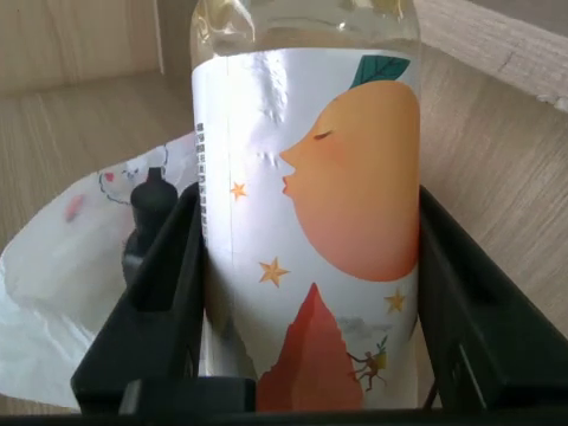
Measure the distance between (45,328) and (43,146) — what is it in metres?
0.337

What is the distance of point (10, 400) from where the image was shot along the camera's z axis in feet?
0.841

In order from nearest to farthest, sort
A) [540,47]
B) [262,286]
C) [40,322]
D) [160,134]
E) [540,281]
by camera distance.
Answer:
1. [262,286]
2. [540,47]
3. [40,322]
4. [540,281]
5. [160,134]

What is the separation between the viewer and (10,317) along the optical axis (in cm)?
22.7

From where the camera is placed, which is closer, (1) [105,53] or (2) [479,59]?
(2) [479,59]

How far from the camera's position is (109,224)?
340 mm

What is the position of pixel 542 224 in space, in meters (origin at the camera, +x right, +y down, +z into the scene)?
(0.218, 0.009, 0.333)

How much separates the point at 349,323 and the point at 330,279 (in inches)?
0.49

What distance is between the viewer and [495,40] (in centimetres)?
16.2

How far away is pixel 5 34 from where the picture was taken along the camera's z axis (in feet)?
1.713

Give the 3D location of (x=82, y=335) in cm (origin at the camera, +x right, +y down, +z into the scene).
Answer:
(-11.8, 7.2, 22.2)

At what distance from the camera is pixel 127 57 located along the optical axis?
61.5 cm

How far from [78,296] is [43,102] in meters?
0.401

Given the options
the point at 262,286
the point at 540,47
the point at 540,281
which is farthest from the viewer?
the point at 540,281

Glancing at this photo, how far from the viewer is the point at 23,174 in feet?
1.406

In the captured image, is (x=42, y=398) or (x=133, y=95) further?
(x=133, y=95)

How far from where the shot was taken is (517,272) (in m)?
0.350

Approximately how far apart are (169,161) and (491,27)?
0.271 m

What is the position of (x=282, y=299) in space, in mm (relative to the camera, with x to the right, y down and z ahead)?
(0, 21, 96)

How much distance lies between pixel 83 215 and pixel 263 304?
0.278m

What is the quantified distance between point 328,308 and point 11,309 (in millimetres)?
218

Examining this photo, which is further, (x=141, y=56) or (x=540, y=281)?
(x=141, y=56)

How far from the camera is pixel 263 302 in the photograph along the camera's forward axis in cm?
9.7
